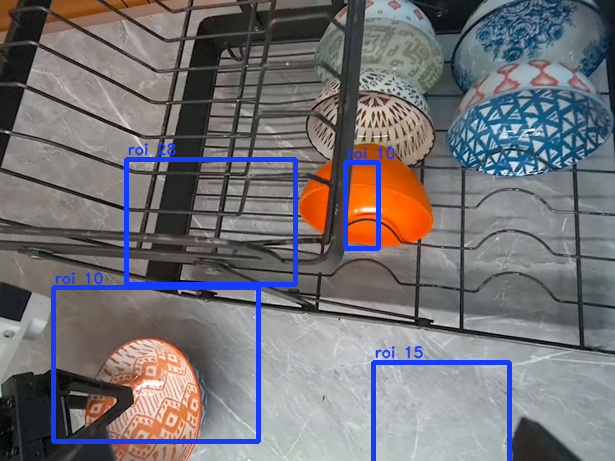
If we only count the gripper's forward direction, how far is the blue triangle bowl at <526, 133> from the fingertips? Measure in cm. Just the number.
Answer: 25
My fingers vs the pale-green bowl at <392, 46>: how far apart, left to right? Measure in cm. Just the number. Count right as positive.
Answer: +7
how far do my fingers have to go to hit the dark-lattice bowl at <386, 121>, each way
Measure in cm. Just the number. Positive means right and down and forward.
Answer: [+7, +0, +27]
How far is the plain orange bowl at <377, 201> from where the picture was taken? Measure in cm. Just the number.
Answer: 31
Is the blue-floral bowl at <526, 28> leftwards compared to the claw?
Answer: No.
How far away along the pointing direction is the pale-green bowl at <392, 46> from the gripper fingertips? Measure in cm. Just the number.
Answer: 29
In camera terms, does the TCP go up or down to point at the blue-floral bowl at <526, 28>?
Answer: up
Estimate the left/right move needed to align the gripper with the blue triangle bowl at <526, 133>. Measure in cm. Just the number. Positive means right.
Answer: +17
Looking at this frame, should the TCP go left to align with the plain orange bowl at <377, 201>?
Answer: No.
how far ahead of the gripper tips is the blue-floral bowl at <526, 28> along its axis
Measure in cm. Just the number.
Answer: 29
